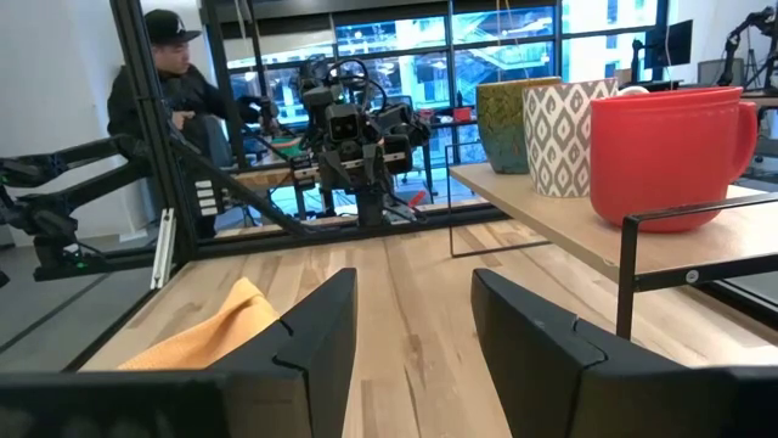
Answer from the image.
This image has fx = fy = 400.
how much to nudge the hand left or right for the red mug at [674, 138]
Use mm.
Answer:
right: 162 mm
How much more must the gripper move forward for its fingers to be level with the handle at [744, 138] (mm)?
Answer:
168 mm
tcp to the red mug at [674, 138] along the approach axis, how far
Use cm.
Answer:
14.4 cm
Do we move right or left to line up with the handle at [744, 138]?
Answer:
right
